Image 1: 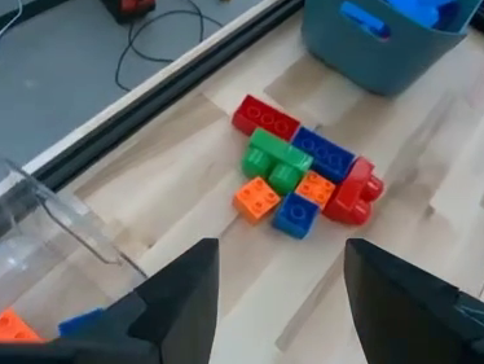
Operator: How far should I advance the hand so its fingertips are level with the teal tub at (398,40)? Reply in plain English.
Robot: Along where the gripper points, the separation between its tips and the teal tub at (398,40) is 35.3 cm.
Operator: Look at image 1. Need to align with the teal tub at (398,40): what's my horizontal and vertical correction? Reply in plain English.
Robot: The in-plane displacement between the gripper axis and the teal tub at (398,40) amounts to 14.4 cm to the right and 4.5 cm up.
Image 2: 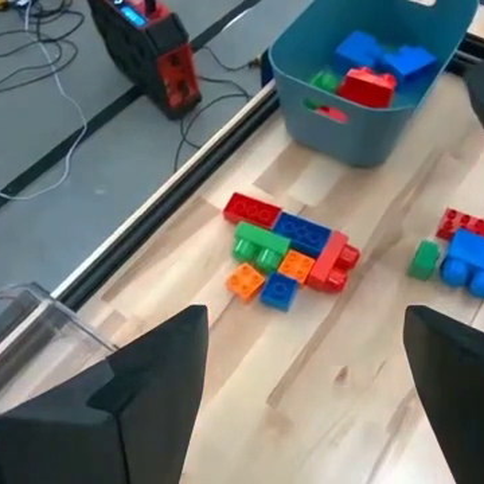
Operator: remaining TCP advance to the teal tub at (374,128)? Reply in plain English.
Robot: The approach-axis offset between the TCP and the teal tub at (374,128) is 41.2 cm.
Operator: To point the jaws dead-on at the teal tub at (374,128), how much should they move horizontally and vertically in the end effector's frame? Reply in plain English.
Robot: For a straight-on approach to the teal tub at (374,128), shift the end effector 10.8 cm to the right and 1.3 cm up.
